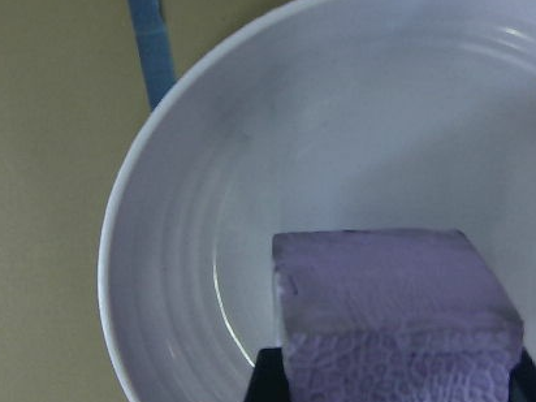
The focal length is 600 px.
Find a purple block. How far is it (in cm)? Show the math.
Pixel: (401, 349)
Endpoints: (284, 351), (521, 351)
Span in the image = 521 − 284 = 237 px
True span ≈ 5.2 cm
Depth = focal length × true span ÷ span in the image = 600 × 5.2 ÷ 237 = 13.2 cm
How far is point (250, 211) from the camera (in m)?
0.199
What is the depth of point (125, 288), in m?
0.188
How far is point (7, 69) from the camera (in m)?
0.190
